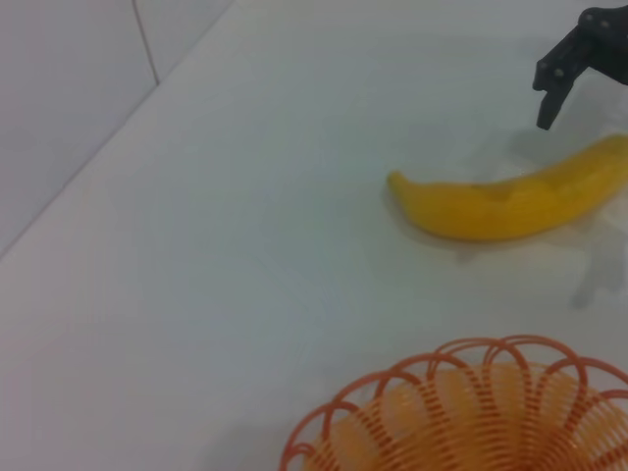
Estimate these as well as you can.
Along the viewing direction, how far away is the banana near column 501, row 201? 401 millimeters.
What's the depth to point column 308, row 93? 582 millimeters.
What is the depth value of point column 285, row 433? 332 millimeters.
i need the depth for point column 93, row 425 349 millimeters.
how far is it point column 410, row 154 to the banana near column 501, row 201 114 millimeters.
